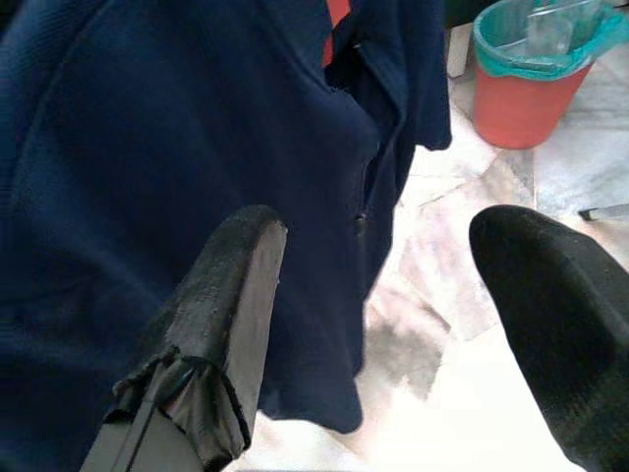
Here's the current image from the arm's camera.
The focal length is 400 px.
- camera depth of the spot at pixel (x=528, y=66) (m): 0.74
- depth reading for the spot at pixel (x=511, y=429) (m): 0.63
- the spot at pixel (x=435, y=139) depth (from camera) (m): 0.38
